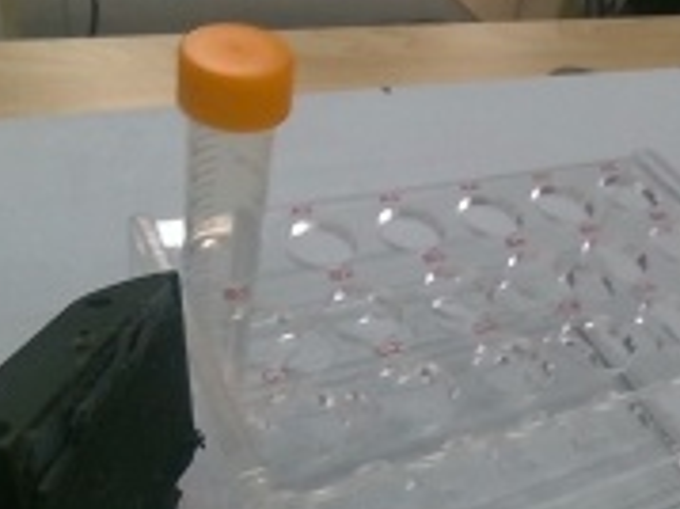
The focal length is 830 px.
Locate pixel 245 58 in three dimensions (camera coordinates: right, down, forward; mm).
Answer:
(-16, -34, 151)

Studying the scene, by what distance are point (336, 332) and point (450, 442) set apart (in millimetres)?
34

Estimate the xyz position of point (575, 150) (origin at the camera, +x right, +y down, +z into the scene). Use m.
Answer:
(0.112, -0.050, 0.387)

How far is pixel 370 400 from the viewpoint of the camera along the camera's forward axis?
6.38 inches

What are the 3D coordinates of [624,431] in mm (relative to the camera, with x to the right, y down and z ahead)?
(76, 47, 211)

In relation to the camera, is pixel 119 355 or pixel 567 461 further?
pixel 567 461

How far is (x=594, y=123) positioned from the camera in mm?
409

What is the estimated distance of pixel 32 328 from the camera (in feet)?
0.845

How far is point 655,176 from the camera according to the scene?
237 millimetres

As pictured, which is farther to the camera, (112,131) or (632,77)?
(632,77)

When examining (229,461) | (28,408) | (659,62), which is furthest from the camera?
(659,62)

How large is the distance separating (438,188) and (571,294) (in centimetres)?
4.6

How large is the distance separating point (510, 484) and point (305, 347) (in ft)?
0.240

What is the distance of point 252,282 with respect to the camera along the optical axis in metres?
0.180

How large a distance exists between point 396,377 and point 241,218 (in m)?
0.045

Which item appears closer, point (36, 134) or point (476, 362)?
point (476, 362)

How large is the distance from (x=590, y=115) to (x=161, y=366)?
0.365 metres

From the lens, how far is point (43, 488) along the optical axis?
0.228 feet

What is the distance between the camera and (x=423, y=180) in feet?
1.145

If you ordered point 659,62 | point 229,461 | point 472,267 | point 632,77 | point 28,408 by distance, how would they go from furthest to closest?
point 659,62, point 632,77, point 472,267, point 229,461, point 28,408

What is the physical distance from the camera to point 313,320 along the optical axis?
0.577 feet

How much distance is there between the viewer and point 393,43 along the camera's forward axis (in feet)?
1.604

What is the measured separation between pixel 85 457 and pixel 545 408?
114mm
